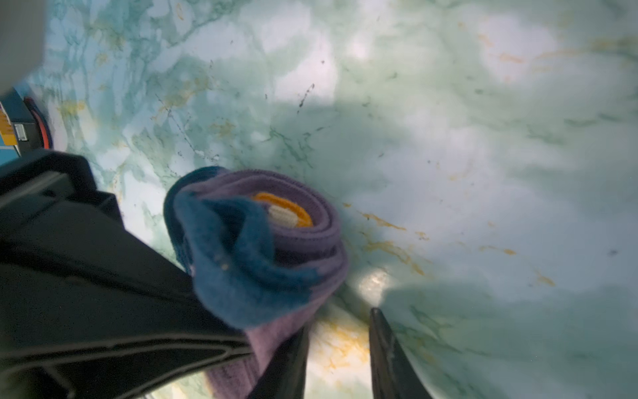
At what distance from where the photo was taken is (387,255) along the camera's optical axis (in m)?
0.095

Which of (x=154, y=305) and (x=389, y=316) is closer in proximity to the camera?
(x=154, y=305)

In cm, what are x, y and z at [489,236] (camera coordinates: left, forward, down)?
(-5.3, 7.8, 1.4)

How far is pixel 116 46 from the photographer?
19.0 centimetres

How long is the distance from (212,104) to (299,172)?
0.077m

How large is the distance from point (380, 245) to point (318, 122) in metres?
0.060

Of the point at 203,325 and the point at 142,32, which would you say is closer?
the point at 203,325

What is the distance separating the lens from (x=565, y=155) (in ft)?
0.220

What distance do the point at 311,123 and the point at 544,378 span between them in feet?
0.412

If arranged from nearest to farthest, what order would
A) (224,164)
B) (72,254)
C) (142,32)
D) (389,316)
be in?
(72,254)
(389,316)
(224,164)
(142,32)

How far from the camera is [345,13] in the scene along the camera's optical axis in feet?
0.310

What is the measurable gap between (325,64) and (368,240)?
7.7 centimetres

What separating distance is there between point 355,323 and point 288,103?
10.6cm

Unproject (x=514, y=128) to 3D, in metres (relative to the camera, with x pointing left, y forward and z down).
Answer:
(-0.057, 0.072, -0.020)

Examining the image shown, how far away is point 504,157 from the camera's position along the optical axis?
0.074m

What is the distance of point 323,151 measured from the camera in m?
0.105

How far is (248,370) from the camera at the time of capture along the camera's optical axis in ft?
0.307

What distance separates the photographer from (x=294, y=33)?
10.7 cm

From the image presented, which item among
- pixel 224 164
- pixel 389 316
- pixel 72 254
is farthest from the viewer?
pixel 224 164

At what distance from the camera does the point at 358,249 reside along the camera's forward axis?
10.1cm

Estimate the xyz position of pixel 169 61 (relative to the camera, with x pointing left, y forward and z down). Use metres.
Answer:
(0.117, 0.156, -0.087)

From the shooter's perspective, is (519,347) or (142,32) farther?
(142,32)

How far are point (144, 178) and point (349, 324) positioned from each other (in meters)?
0.201
